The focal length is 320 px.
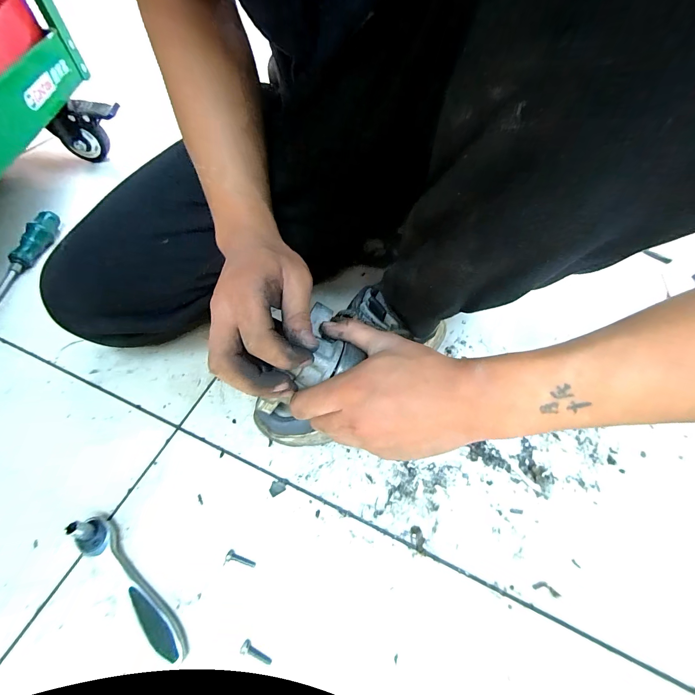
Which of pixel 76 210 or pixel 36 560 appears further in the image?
pixel 76 210

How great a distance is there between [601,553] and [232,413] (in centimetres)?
41.7

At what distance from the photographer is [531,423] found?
0.186 metres

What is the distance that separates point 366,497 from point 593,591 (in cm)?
22.8

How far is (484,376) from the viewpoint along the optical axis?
7.57 inches

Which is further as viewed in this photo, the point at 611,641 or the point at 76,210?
the point at 76,210

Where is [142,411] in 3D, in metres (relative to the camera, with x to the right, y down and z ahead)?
(-0.238, 0.074, 0.366)

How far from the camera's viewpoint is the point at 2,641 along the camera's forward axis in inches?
10.06

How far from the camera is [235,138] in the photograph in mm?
268

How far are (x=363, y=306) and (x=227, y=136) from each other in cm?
18.9

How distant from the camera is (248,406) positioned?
379mm

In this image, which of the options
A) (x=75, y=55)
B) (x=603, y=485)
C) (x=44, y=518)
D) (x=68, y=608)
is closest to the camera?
(x=68, y=608)

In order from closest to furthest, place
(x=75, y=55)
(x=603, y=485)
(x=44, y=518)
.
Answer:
(x=44, y=518) → (x=603, y=485) → (x=75, y=55)

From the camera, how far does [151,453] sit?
34.4cm

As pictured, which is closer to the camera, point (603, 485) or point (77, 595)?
point (77, 595)

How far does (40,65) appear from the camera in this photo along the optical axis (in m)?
0.476

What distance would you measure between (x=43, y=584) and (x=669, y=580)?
58.5 cm

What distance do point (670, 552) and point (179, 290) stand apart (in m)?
0.569

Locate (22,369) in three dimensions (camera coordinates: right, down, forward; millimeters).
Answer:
(-397, 27, 386)

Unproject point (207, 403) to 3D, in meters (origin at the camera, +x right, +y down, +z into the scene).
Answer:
(-0.168, 0.067, 0.378)

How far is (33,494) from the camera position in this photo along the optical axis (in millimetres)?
316

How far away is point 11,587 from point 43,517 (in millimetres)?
54

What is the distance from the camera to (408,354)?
21.3 cm
